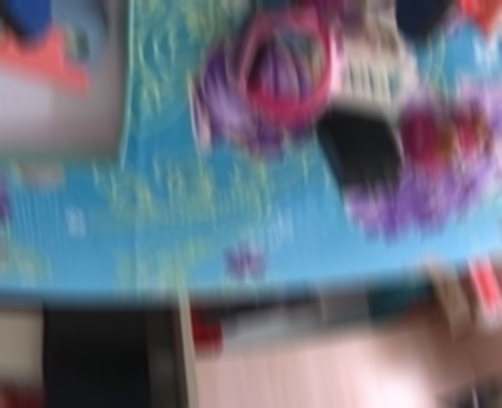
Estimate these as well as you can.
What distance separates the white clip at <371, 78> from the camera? It's 0.199 m away.
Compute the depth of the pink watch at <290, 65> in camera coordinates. It's 0.219 m away.
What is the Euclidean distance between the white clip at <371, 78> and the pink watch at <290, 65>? It's about 0.047 m.
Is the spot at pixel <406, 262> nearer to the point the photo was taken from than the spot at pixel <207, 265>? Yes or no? no
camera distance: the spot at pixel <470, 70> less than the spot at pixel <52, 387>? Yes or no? yes
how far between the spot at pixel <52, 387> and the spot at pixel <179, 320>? It comes to 0.477 m.
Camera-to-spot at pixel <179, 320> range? Somewhere near 1.007 m.
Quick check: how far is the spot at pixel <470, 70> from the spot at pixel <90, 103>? The distance is about 0.241 m.
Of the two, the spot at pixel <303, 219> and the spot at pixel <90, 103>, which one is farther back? The spot at pixel <303, 219> is further away.
